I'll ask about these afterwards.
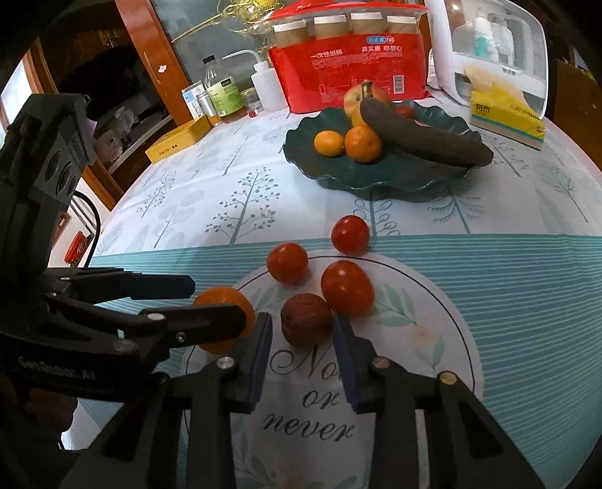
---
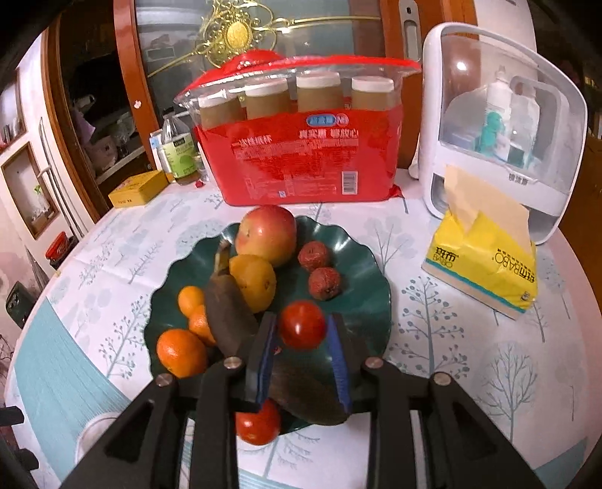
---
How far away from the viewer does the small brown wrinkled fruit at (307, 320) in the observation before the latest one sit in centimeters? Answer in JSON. {"answer_cm": 11.6}
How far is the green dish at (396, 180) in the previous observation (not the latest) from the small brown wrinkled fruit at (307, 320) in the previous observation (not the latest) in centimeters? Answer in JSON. {"answer_cm": 14.8}
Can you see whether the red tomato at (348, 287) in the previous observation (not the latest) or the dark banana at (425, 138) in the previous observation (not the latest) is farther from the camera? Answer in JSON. {"answer": "dark banana"}
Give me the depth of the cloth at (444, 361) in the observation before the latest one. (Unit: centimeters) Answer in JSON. {"answer_cm": 10.6}
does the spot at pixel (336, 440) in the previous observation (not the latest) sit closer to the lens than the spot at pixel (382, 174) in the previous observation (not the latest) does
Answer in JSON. {"answer": true}
